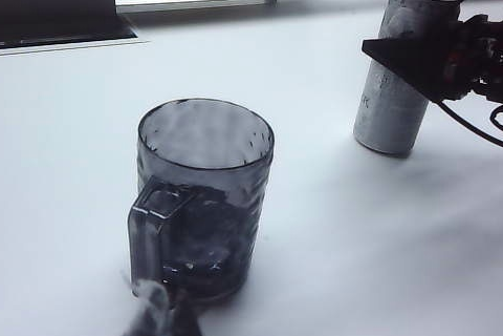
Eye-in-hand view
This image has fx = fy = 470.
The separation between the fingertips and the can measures 34.6 cm.
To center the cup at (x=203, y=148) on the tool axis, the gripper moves 0.1 cm to the right and 8.7 cm down.
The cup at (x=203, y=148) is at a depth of 30.7 cm.
